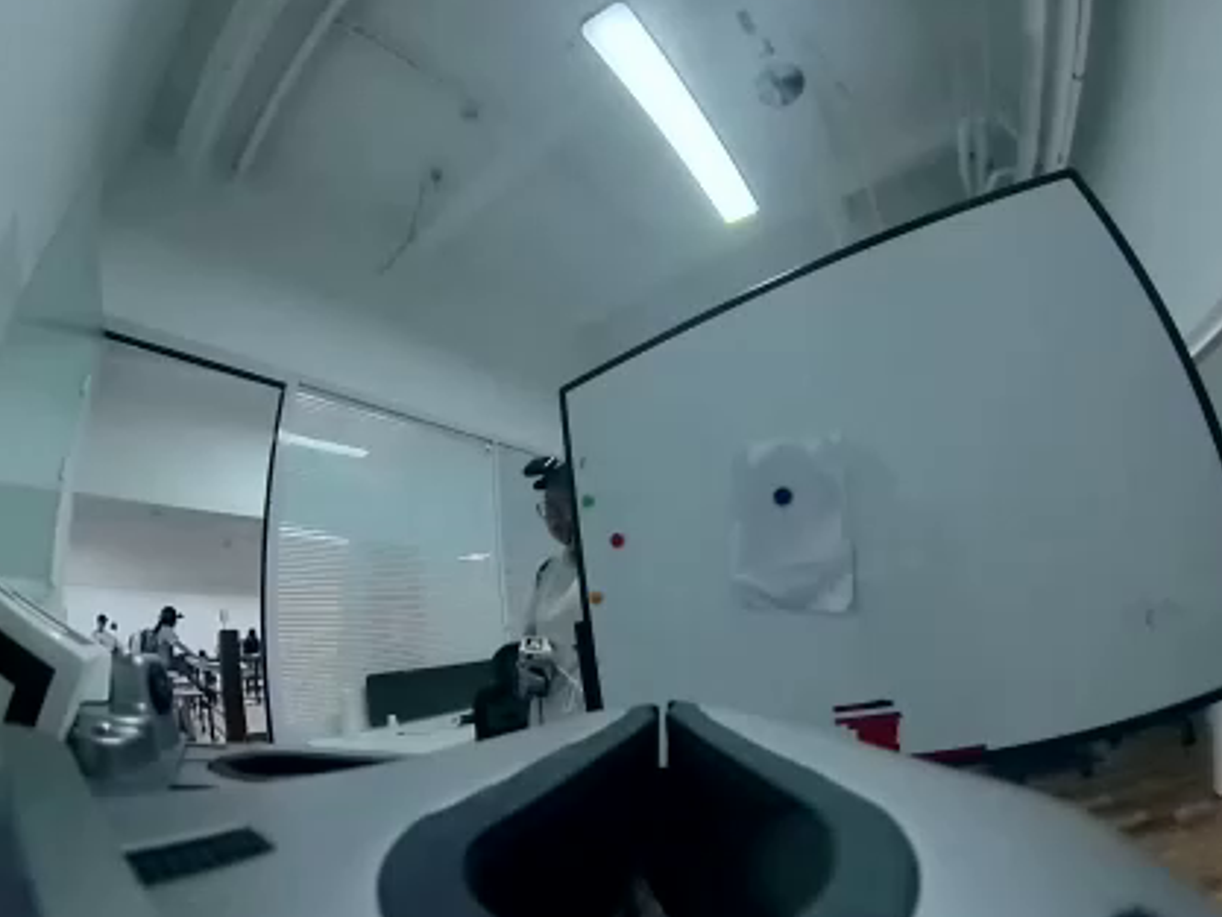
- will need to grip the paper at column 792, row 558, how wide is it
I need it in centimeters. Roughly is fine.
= 19
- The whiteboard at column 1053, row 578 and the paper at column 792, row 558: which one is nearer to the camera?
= whiteboard
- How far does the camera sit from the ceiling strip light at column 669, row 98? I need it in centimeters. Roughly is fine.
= 135
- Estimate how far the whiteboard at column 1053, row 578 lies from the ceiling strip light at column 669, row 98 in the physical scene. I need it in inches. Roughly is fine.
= 75
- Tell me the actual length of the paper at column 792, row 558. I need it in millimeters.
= 290
